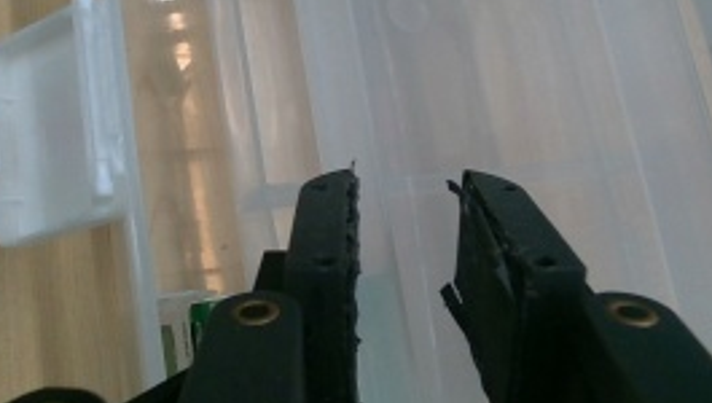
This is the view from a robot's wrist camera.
I want the depth gap: how far behind the surface at (165, 401) is the surface at (52, 248)? (in centimeters) No need to be exact. Number only.
Answer: 16
Please estimate how far the surface at (165, 401) lies from the surface at (221, 235). (in centimeters) No need to be exact. Number only.
Answer: 20
What distance separates the surface at (565, 296) from the camera? (in centimeters) No need to be exact. Number only.
Answer: 8
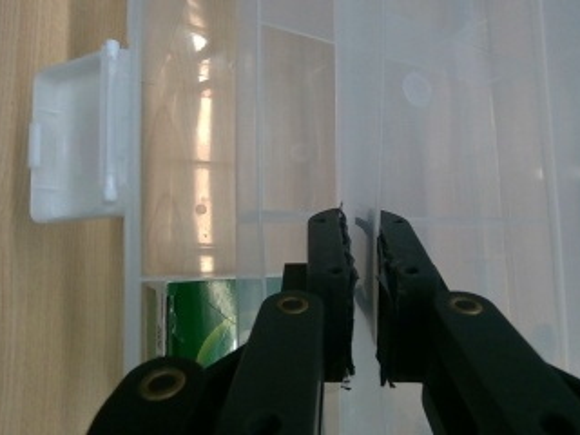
I want the depth gap: how far behind the surface at (332, 272) is the surface at (100, 392)? (in centimeters) No need to be exact. Number only.
Answer: 14
Please estimate how far the surface at (19, 379) lies from the surface at (332, 272). (in centimeters) No need to be exact. Number only.
Answer: 20
What distance separates the surface at (87, 160) from the camera? (in centimeters) No need to be exact. Number only.
Answer: 17
